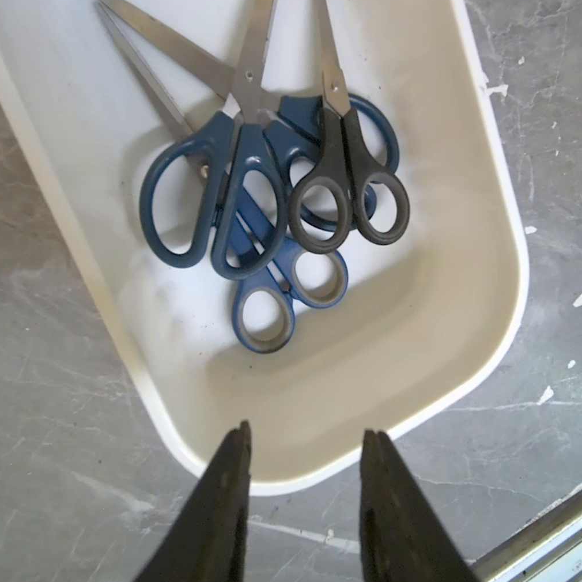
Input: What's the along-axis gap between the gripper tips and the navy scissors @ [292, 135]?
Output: 130 mm more.
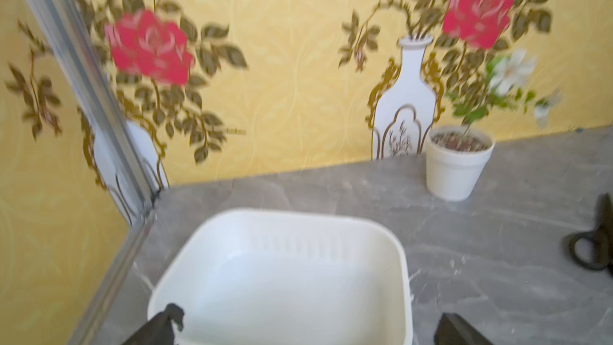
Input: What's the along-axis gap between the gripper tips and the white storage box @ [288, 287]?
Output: 182 mm more.
